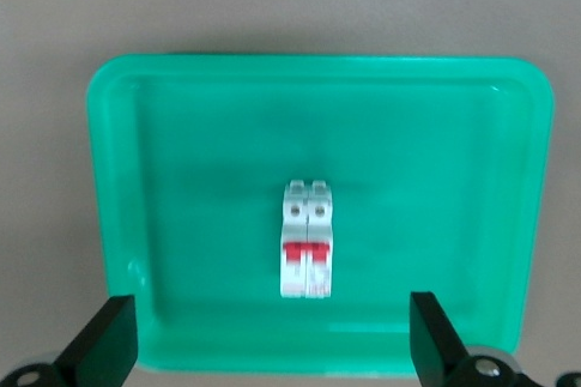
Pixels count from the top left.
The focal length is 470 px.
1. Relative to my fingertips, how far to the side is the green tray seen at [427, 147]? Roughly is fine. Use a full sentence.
Laterally, the green tray seen at [427, 147] lies away from the gripper tips by 0.11m to the right.
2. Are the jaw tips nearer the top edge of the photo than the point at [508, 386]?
Yes.
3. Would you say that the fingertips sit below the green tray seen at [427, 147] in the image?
Yes.
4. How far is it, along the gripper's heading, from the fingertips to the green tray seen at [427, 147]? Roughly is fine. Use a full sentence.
The remaining forward travel before the fingers are even with the green tray seen at [427, 147] is 0.19m.
